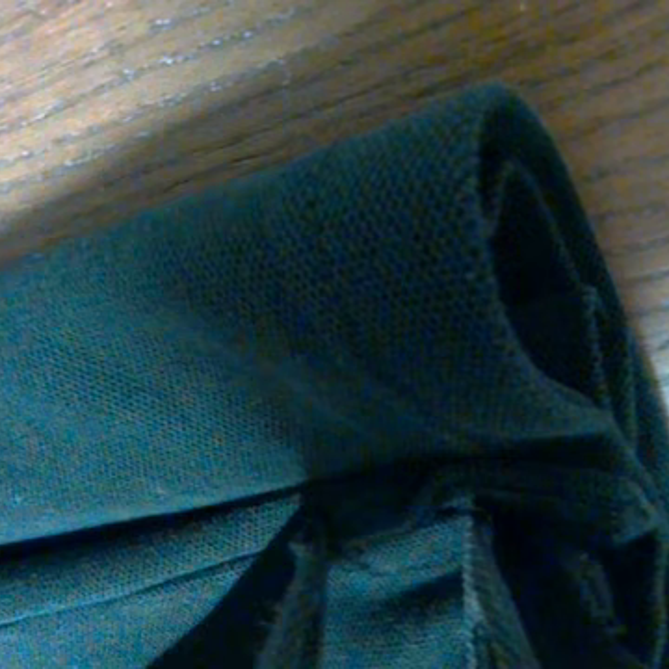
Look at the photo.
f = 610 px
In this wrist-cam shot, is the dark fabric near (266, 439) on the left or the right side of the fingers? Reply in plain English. To line up with the dark fabric near (266, 439), the gripper must shift left.
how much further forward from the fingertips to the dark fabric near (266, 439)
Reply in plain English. To be level with the dark fabric near (266, 439), the gripper must still advance 0.005 m.
